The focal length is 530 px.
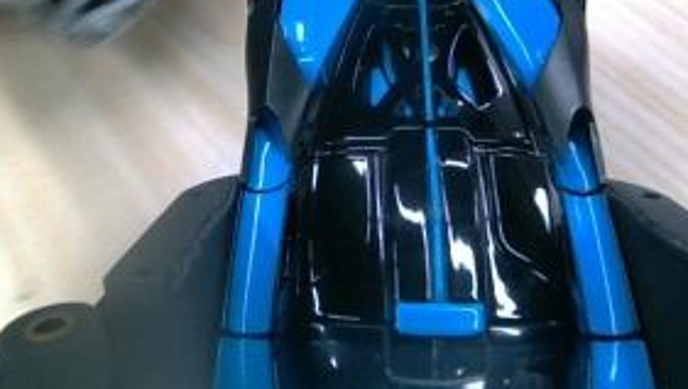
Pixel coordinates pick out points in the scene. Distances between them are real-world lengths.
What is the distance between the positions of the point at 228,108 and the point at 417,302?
105 millimetres

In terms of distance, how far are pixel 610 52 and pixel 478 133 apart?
0.341 ft

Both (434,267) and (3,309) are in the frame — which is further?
(3,309)

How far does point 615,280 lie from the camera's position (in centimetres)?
7.6

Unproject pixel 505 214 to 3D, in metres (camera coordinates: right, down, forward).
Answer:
(0.025, 0.003, 0.080)

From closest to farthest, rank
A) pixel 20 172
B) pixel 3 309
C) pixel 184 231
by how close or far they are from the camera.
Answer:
pixel 184 231 → pixel 3 309 → pixel 20 172

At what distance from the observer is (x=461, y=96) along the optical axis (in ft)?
0.276

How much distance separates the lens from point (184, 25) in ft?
0.596

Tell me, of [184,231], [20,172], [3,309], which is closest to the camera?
[184,231]

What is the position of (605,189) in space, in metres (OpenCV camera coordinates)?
(0.042, -0.001, 0.083)

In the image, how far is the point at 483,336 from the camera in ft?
0.249

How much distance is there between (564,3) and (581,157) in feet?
0.085

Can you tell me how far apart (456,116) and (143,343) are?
55mm

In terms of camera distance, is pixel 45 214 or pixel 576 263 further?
pixel 45 214

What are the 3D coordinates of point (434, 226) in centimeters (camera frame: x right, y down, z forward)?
(1.3, 0.5, 7.8)

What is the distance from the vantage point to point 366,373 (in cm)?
7.8

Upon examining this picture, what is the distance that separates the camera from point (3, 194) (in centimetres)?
15.5

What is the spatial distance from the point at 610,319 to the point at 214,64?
0.457 ft

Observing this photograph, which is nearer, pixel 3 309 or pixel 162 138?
pixel 3 309

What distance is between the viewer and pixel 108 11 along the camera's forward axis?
0.145 m

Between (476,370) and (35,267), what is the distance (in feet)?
0.392

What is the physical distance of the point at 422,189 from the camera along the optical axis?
3.14 inches

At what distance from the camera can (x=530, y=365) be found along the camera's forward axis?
0.249 feet
